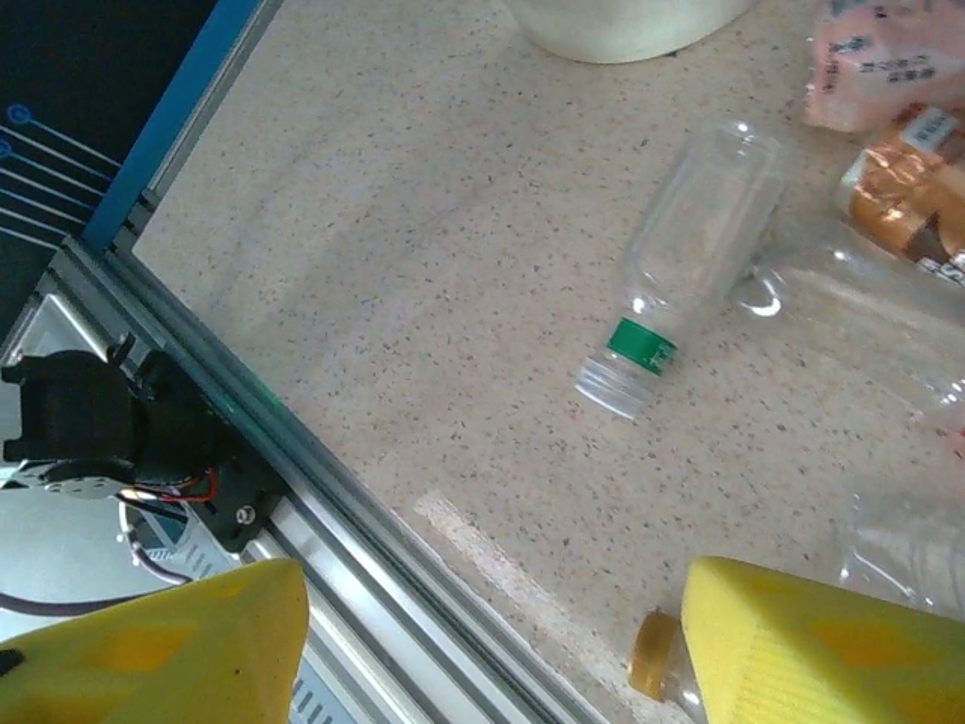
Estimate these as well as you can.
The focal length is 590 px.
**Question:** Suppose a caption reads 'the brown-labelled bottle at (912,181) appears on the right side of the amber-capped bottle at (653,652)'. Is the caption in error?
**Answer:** no

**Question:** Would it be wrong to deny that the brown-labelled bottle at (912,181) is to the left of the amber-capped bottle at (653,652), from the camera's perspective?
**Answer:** no

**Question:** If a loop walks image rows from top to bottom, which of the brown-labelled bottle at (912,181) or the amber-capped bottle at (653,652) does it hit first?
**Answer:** the brown-labelled bottle

